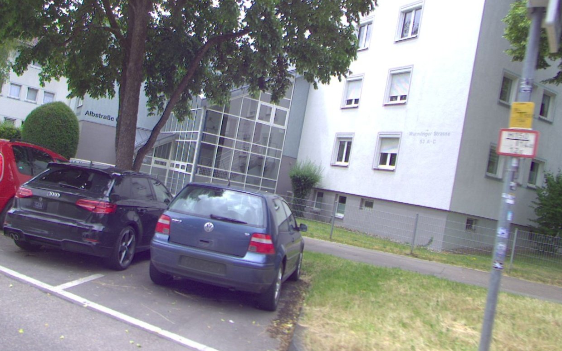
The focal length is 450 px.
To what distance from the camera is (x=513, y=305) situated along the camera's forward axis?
25.9ft

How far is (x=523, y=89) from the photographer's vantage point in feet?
12.1

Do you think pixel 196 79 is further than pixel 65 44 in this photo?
Yes

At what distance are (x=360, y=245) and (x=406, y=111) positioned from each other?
6393 mm

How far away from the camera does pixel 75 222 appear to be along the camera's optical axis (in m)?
5.65

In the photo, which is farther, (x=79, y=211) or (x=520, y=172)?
(x=79, y=211)

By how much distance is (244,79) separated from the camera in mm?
14139

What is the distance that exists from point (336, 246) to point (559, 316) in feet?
21.0

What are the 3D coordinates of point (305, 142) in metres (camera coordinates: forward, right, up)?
(23.90, 1.21, 1.70)

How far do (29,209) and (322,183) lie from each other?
17.2m

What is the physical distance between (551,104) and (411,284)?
14.1m

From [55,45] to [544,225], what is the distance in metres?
17.8

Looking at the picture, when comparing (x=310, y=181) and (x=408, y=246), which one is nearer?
(x=408, y=246)

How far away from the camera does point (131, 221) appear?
6154 mm

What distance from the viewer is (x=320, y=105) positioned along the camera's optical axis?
76.4ft

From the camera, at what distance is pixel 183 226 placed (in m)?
5.28

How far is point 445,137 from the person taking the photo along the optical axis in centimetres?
1684

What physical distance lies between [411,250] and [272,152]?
35.6 ft

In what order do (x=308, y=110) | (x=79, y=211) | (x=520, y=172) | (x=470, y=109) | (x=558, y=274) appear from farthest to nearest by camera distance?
(x=308, y=110)
(x=470, y=109)
(x=558, y=274)
(x=79, y=211)
(x=520, y=172)

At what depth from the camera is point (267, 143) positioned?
2315cm

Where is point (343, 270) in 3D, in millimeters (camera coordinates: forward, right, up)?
(8849, 1179, -1756)

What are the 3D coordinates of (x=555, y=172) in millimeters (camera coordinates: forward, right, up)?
(19344, 10851, 131)

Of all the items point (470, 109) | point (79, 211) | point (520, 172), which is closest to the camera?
point (520, 172)
